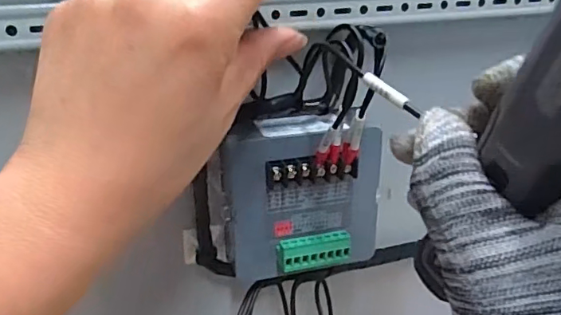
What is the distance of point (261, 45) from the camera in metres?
0.234

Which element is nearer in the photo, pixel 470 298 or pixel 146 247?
pixel 470 298

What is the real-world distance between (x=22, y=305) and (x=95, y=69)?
0.089m

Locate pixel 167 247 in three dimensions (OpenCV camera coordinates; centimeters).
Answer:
(-6.9, 5.5, 31.7)

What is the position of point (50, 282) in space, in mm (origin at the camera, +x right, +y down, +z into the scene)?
(-85, 46, 189)

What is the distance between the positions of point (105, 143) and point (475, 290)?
134 millimetres

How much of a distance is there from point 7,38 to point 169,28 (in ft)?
0.331

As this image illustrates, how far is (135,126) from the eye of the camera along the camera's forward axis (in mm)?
184

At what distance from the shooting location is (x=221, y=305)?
349mm

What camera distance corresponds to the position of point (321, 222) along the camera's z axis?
1.018 ft

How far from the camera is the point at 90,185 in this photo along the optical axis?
0.186 m

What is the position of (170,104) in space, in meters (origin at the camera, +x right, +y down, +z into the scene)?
(-0.040, -0.019, 0.186)

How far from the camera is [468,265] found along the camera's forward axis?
0.163m

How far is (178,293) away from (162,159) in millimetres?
167

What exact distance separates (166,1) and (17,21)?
0.094 m

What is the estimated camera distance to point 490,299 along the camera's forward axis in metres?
0.160

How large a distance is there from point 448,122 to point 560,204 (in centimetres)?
4.4

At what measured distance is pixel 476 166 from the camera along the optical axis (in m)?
0.171

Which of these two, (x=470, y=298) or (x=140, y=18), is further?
(x=140, y=18)

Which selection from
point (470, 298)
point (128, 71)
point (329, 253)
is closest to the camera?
point (470, 298)

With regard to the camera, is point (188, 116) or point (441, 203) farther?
point (188, 116)

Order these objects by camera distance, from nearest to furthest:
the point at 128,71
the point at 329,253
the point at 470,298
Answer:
the point at 470,298, the point at 128,71, the point at 329,253

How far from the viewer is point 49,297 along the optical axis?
190mm
